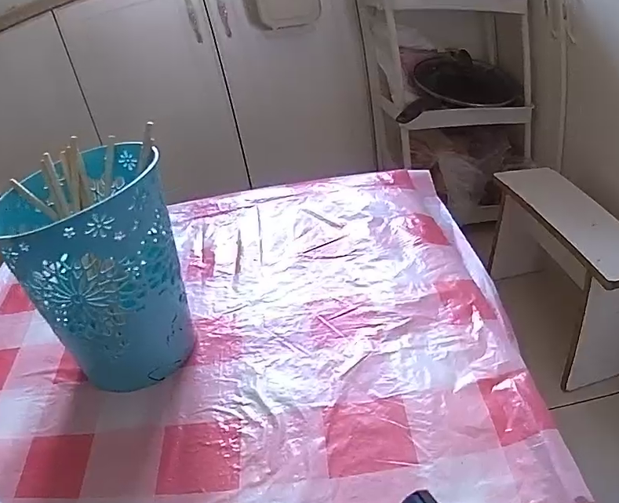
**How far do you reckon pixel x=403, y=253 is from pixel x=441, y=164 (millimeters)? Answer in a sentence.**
I'd say 721 millimetres.

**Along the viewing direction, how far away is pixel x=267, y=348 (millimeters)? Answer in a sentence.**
It's about 366 millimetres away.

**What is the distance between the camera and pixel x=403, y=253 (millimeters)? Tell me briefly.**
Roughly 452 millimetres from the viewpoint.

